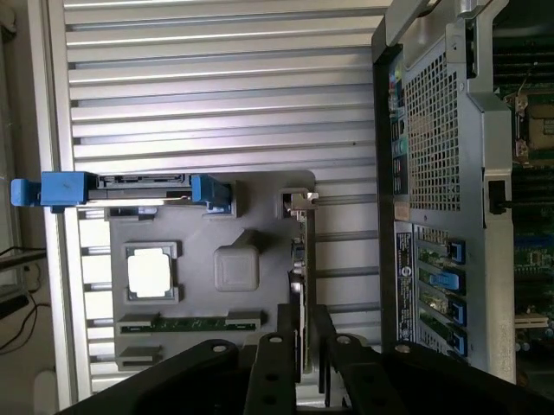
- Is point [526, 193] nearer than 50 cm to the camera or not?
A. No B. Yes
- B
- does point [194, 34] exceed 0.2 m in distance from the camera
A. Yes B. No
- A
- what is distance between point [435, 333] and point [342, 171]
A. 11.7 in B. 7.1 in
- B
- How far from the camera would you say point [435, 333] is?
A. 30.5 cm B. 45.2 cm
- A
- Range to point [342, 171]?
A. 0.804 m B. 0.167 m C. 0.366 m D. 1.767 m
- C
